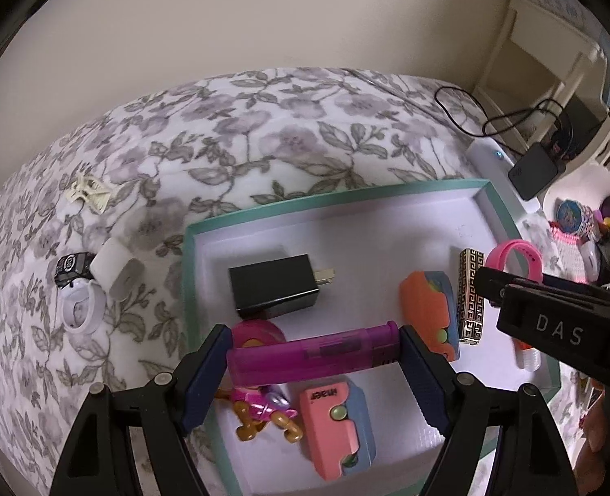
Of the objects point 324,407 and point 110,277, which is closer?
point 324,407

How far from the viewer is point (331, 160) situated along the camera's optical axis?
242 millimetres

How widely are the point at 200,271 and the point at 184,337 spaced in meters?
0.054

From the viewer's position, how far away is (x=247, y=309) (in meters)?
0.139

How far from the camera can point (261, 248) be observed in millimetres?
199

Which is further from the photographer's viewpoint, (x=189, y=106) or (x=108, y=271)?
(x=189, y=106)

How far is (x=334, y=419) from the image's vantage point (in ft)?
0.420

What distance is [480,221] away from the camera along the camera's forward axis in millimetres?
217

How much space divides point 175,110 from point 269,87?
0.467 ft

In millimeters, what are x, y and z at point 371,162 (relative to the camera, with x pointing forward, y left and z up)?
(244, -69, 90)

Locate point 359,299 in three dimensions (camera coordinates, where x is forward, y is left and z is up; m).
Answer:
(0.182, -0.041, -0.038)

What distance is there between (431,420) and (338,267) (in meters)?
0.138

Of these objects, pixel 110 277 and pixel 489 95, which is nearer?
pixel 110 277

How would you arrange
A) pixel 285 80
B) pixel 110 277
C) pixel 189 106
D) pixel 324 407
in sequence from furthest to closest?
1. pixel 285 80
2. pixel 189 106
3. pixel 110 277
4. pixel 324 407

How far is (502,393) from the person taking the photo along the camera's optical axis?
0.177ft

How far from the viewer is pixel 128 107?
319 mm

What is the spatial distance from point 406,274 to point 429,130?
0.215 metres

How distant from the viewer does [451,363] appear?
0.522ft

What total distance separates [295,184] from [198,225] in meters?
0.097

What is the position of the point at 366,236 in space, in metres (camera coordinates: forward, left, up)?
(0.205, -0.051, 0.010)

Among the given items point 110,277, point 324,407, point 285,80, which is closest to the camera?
point 324,407

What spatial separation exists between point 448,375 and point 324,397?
0.089m

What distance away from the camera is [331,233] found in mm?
205
